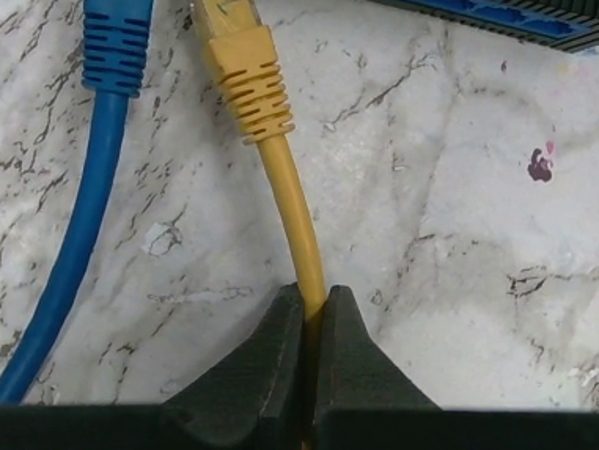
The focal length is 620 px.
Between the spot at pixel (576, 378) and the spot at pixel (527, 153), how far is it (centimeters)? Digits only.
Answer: 7.1
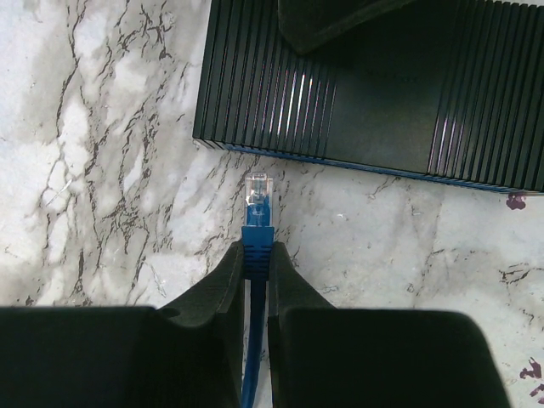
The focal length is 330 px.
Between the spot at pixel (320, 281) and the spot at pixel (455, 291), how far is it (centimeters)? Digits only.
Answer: 6.2
